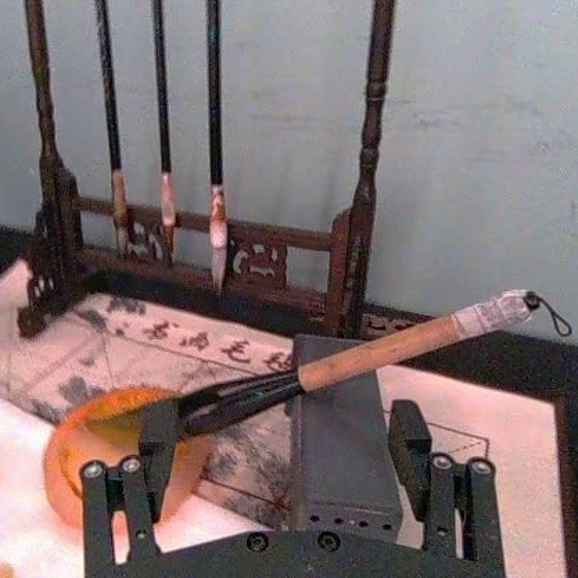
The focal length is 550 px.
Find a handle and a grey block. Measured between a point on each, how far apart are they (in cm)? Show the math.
Handle: at (508, 308), depth ≈ 23.7 cm
Grey block: at (345, 488), depth ≈ 22.8 cm
Offset across the image ≈ 10.4 cm
Depth offset = 23.7 - 22.8 = 0.9 cm
Total distance = sqrt(offset across the image^2 + depth offset^2) = sqrt(10.4^2 + 0.9^2) = 10.4 cm
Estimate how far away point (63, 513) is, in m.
0.276
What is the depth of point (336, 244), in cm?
36.3
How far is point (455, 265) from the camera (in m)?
0.461
